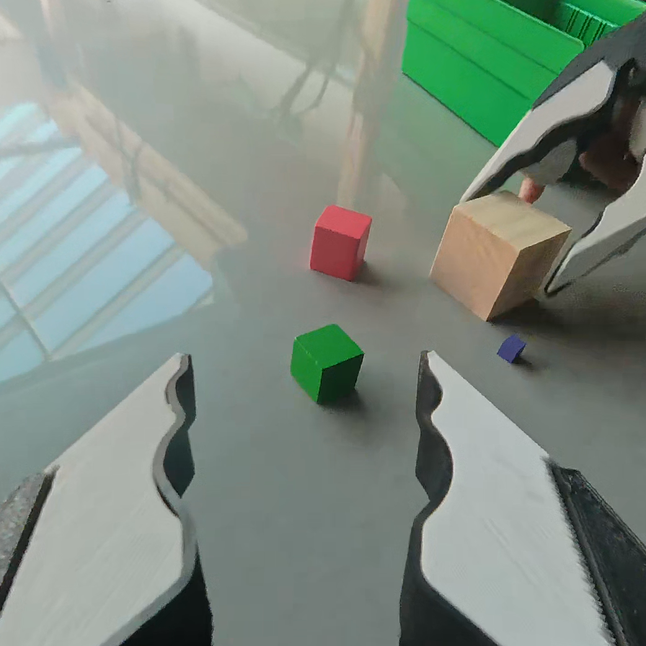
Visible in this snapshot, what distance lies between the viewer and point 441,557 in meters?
0.071

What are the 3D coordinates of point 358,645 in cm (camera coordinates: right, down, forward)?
(1.3, 11.5, 16.0)

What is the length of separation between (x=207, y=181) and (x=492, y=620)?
0.382 metres

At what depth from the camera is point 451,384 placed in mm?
118

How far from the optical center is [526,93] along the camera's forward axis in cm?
47.7

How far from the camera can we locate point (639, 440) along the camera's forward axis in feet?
0.835

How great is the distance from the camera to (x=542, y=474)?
89 mm

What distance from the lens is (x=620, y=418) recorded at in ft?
0.869

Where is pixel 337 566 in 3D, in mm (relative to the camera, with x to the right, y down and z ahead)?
(6, 96, 181)

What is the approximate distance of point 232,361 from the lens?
259 mm

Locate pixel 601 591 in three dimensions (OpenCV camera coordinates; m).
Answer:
(0.039, 0.038, 0.066)

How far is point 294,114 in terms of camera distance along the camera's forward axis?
518mm

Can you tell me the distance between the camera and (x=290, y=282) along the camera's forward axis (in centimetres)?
31.7
